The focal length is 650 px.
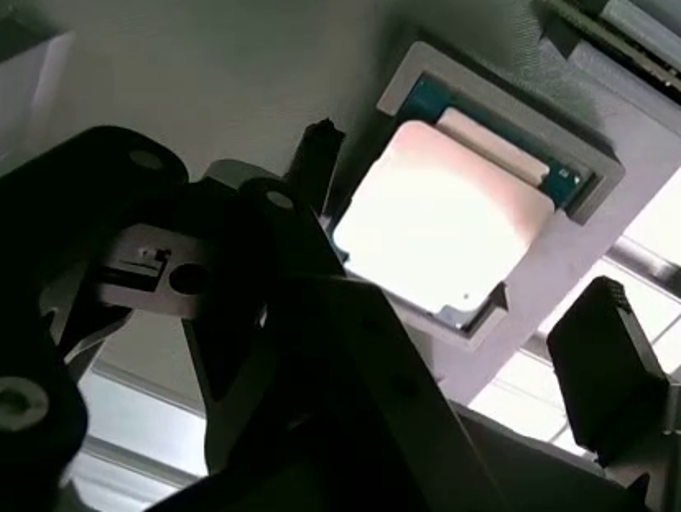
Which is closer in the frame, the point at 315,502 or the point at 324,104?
the point at 315,502

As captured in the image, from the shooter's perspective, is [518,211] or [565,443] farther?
[565,443]

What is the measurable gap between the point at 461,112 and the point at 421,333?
7.1 centimetres

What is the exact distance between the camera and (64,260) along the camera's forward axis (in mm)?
86

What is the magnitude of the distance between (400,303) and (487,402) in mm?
63

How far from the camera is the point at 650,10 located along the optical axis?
13.8 cm

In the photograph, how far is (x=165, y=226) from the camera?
104 millimetres

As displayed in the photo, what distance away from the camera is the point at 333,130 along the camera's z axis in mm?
149

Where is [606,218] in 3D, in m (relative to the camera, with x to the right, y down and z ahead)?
(0.069, -0.010, 0.165)

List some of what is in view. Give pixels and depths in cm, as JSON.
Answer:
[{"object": "small flat square chip", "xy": [441, 221], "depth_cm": 15.4}]

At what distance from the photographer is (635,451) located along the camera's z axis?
4.21 inches

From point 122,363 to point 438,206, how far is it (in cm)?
11.8

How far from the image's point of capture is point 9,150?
163mm

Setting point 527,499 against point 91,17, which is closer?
point 527,499

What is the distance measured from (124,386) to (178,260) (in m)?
0.129

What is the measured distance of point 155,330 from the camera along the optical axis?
0.652ft

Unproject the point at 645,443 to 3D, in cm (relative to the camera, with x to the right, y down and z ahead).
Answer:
(5.2, 3.2, 10.5)

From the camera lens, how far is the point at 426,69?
5.50 inches
